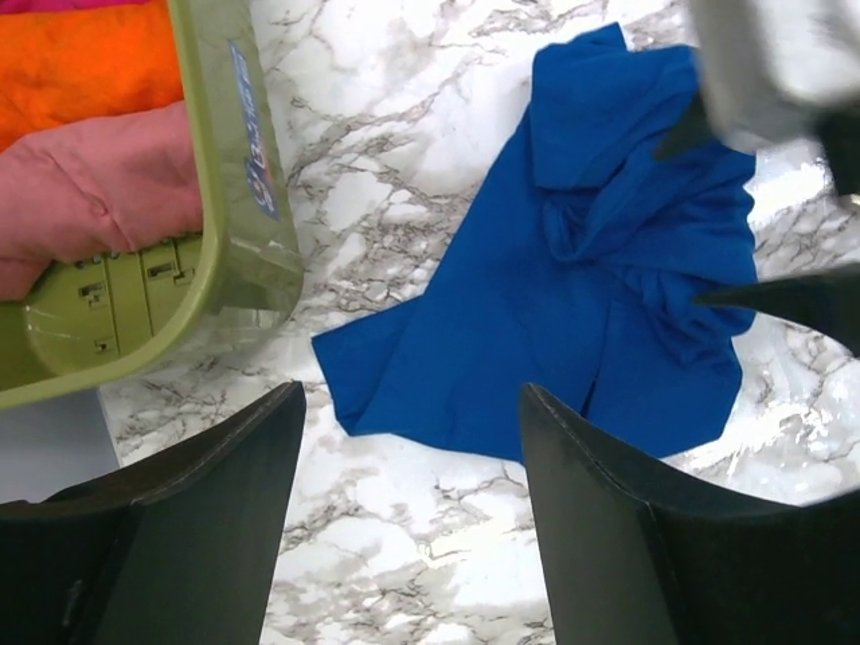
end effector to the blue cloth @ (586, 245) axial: 0.17 meters.
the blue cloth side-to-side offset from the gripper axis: Right 0.10 meters.
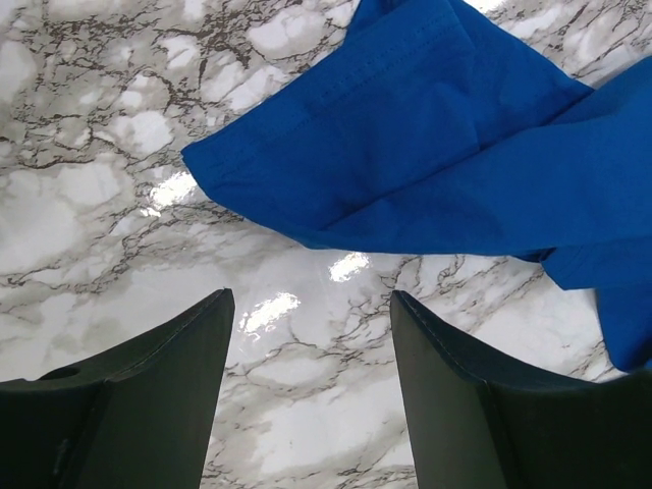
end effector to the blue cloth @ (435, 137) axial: 0.10 meters.
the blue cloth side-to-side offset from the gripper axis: Right 0.06 meters.
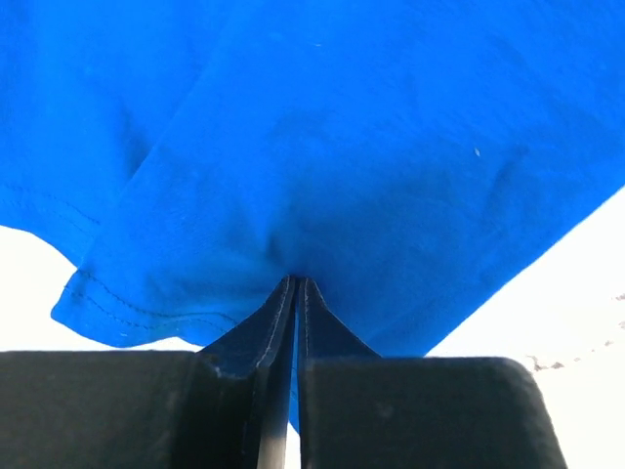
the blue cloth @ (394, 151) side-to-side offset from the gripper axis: Right 0.03 meters.
